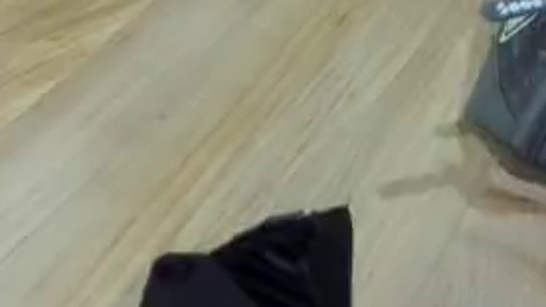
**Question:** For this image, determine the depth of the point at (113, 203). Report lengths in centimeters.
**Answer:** 29.0

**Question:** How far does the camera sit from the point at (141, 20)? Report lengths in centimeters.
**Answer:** 35.1

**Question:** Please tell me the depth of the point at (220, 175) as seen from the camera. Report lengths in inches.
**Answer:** 11.7

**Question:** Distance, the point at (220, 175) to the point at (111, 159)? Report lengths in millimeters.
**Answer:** 45

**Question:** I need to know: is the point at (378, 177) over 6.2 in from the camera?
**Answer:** Yes

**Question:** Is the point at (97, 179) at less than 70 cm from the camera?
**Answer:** Yes

